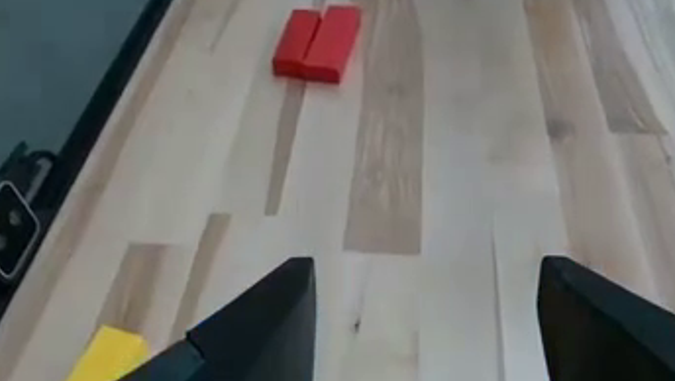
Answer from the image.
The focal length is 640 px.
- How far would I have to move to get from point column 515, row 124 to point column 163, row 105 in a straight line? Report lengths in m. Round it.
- 0.26 m
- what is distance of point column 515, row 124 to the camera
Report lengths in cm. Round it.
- Somewhere near 45 cm.
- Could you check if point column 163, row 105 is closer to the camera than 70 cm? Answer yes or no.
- yes
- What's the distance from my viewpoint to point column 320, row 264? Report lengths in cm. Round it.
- It's about 37 cm away.
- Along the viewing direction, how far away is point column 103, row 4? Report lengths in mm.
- Roughly 2300 mm.
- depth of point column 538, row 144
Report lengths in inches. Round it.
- 17 in.
